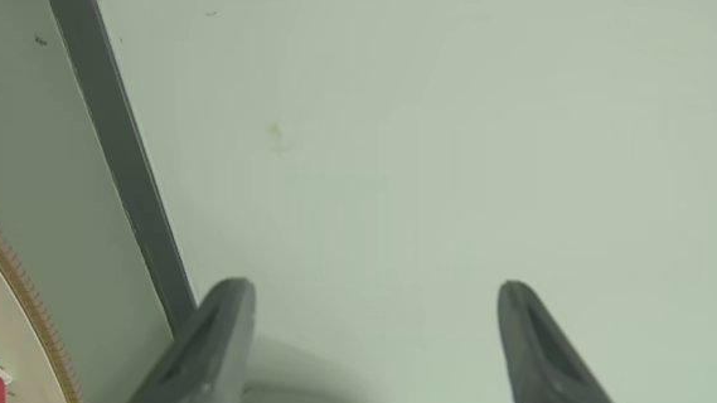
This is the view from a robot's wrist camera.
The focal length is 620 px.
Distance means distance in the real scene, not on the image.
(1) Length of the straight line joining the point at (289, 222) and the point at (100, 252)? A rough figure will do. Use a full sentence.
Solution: distance from the point at (289, 222) to the point at (100, 252) is roughly 9 inches
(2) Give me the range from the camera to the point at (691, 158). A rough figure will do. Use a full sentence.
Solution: From the lens, the point at (691, 158) is about 22 inches away.
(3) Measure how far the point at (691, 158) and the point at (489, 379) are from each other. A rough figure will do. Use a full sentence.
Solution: The distance from the point at (691, 158) to the point at (489, 379) is 13 inches.
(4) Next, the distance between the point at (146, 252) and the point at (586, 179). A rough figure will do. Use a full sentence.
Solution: The point at (146, 252) and the point at (586, 179) sit about 20 inches from each other.
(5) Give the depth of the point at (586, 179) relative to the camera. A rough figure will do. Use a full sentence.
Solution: The image puts the point at (586, 179) at a depth of 23 inches.
